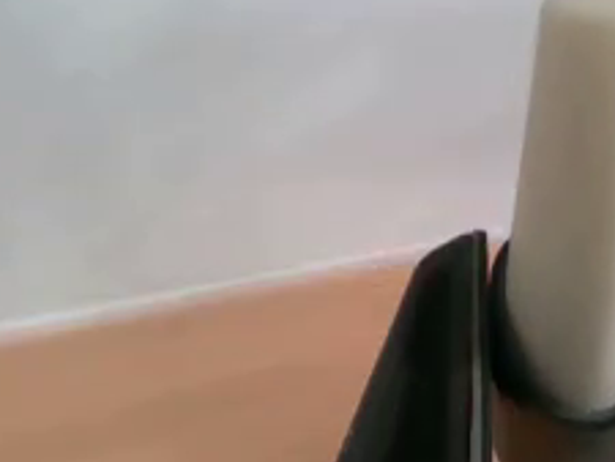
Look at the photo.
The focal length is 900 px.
Q1. How much depth separates the spot at 36,170 from the spot at 425,217?
[a] 18.2 inches [b] 7.5 inches [c] 11.7 inches
A1. b

Q2. How far does the camera sit from the spot at 209,313?
[a] 43.9 inches [b] 29.8 inches [c] 64.5 inches
A2. b

Q3. Figure out whether the spot at 425,231 or the spot at 181,50 is nearer the camera.
[a] the spot at 425,231 [b] the spot at 181,50
A3. b

Q4. Find the depth of the spot at 225,61.
[a] 15.2 inches [b] 26.8 inches [c] 47.4 inches
A4. b

Q5. Depth of the spot at 244,110 from the viewer?
[a] 58.9 inches [b] 28.0 inches
A5. b

